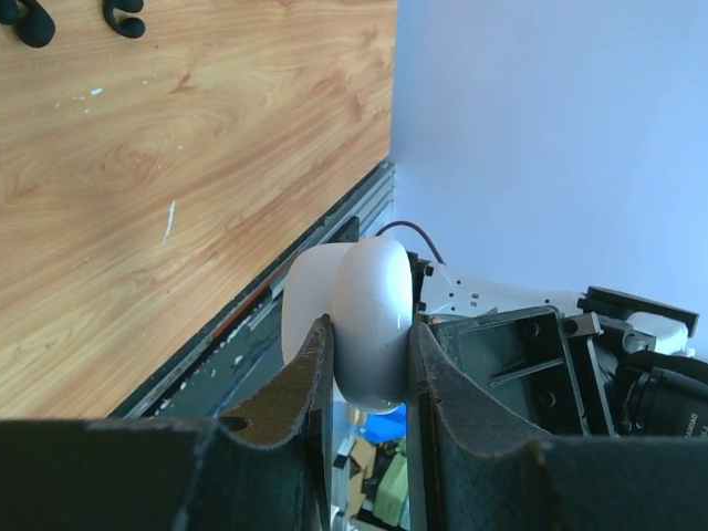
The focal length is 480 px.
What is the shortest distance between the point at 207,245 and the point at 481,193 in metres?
0.599

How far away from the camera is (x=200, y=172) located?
389 millimetres

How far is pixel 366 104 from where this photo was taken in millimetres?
703

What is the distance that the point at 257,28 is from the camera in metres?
0.416

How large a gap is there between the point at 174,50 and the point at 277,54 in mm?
140

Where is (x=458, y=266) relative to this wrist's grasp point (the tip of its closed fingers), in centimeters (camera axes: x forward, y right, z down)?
(82.2, 20.8, -1.8)

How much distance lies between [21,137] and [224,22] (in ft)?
0.617

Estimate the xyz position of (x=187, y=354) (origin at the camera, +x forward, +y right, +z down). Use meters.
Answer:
(0.425, -0.145, 0.078)

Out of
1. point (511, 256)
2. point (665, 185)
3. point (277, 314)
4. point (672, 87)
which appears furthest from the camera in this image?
point (511, 256)

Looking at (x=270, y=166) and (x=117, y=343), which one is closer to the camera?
(x=117, y=343)

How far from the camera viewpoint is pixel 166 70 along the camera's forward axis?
0.331m

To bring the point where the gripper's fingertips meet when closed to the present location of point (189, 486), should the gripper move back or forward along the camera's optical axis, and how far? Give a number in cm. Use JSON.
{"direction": "back", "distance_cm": 11.2}

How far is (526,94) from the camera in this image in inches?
30.28

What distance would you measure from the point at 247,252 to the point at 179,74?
184mm

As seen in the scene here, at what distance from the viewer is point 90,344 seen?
321mm

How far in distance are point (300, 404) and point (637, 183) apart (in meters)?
0.851

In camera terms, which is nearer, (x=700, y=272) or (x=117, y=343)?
(x=117, y=343)

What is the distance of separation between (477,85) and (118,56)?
631 millimetres

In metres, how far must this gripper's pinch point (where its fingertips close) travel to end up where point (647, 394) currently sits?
0.188

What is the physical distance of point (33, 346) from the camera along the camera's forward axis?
0.282m

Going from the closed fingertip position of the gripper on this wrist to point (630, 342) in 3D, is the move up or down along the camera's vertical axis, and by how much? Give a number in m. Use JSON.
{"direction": "down", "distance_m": 0.032}

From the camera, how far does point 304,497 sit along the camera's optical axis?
0.080m

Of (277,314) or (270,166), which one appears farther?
(277,314)

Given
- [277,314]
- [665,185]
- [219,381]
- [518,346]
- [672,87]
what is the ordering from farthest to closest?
1. [665,185]
2. [672,87]
3. [277,314]
4. [219,381]
5. [518,346]

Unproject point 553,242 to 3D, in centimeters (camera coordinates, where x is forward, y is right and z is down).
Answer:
(87.3, 37.2, -4.2)

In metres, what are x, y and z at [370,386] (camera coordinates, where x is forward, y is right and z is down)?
(0.132, 0.005, 0.033)

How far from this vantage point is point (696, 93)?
67.9cm
